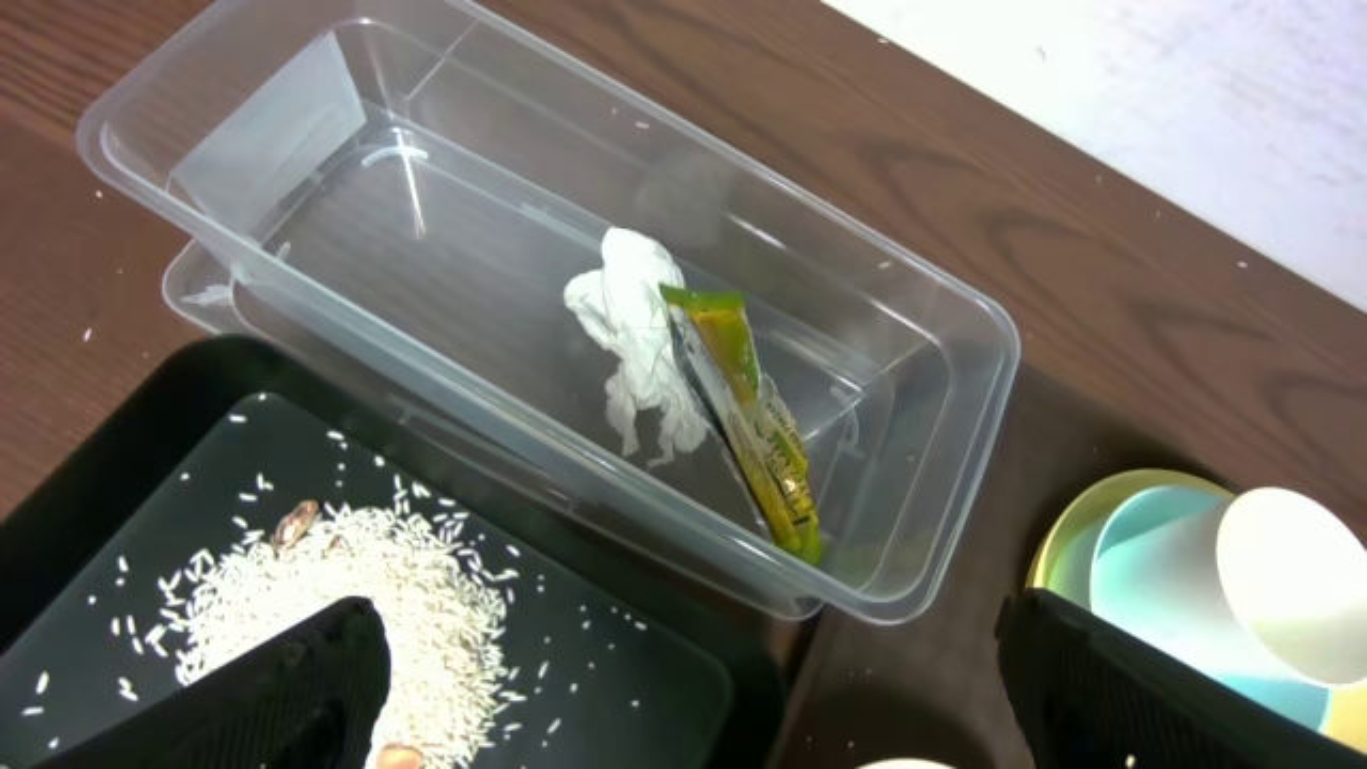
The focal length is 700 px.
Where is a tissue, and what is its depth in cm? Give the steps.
Pixel: (614, 302)
Edges: (605, 238), (682, 450)
Apparent size = sqrt((682 - 605)^2 + (450 - 238)^2) = 226 px
Actual size: about 10.2 cm
Depth = focal length * actual size / apparent size = 700 * 10.2 / 226 = 31.6 cm
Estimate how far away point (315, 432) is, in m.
0.298
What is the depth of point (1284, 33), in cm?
36.2
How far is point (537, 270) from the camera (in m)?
0.349
